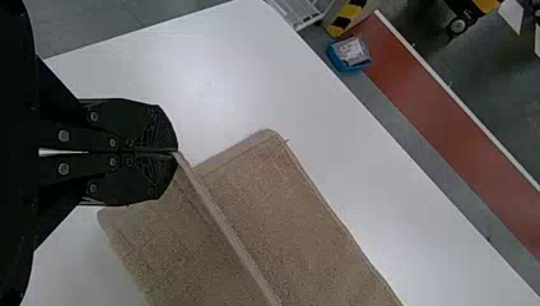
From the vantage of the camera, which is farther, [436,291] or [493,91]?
[493,91]

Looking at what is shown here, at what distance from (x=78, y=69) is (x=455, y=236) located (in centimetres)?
55.3

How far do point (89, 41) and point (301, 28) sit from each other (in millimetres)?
1187

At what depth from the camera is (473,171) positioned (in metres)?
2.15

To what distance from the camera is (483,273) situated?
16.64 inches

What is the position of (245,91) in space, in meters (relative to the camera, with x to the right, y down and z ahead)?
(-0.033, -0.080, 0.363)

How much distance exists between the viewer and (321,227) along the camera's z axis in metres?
0.32

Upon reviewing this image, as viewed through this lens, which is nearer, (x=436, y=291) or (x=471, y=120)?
(x=436, y=291)

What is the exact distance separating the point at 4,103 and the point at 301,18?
1935 mm

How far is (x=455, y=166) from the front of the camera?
205.2 centimetres

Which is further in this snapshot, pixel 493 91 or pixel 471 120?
pixel 493 91

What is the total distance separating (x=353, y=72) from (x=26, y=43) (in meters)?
2.07

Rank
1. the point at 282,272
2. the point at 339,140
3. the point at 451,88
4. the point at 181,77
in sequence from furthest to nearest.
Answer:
the point at 451,88 > the point at 339,140 > the point at 181,77 > the point at 282,272

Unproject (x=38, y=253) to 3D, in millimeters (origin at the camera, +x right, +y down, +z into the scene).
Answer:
(-176, 77, 207)

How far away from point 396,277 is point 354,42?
5.884 ft

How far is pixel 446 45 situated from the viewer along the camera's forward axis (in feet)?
10.01

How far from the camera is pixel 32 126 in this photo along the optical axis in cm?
9.8

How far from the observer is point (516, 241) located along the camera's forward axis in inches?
78.56

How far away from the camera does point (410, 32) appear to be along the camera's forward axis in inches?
108.53

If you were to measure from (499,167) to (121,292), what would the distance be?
3.03 metres

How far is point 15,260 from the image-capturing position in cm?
9.7

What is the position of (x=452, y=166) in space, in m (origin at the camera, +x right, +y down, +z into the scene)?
(1.357, 0.108, 2.034)

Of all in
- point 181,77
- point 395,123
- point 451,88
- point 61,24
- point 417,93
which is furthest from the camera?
point 451,88
